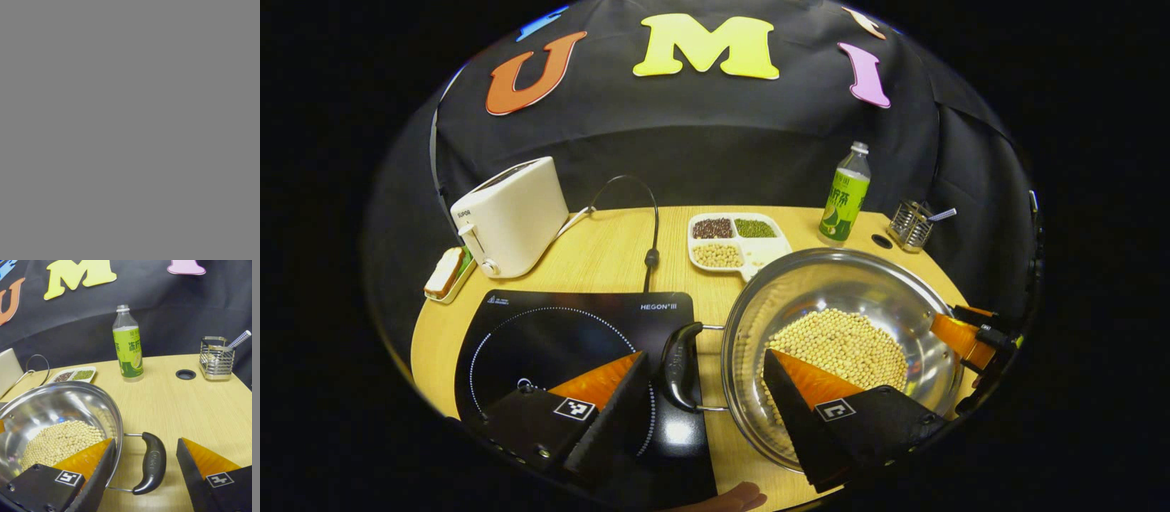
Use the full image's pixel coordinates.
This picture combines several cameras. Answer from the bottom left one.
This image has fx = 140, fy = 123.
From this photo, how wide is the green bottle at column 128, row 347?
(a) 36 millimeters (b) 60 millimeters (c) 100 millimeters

b

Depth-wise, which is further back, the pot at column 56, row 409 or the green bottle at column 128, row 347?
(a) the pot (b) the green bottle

b

